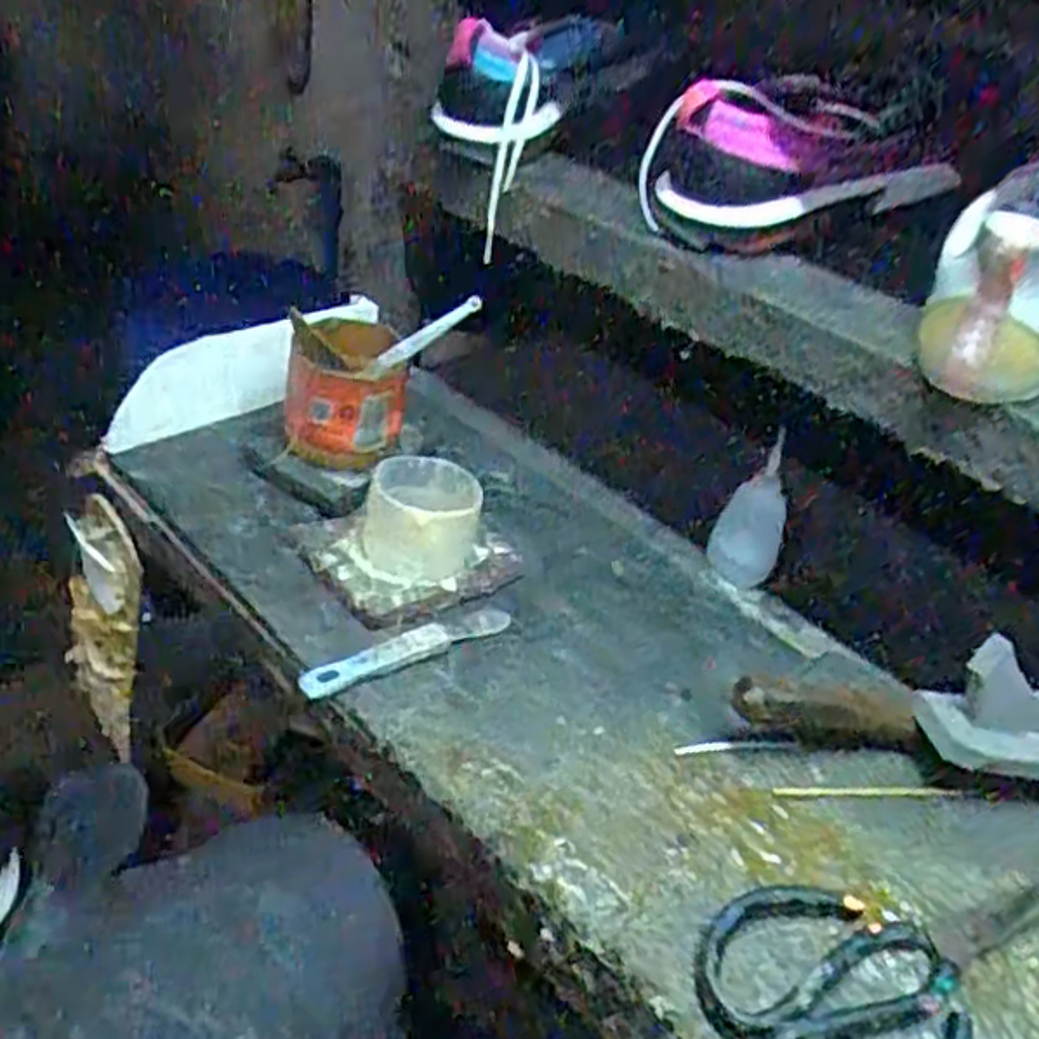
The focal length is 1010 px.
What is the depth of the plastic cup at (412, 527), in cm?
62.3
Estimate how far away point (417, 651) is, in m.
0.562
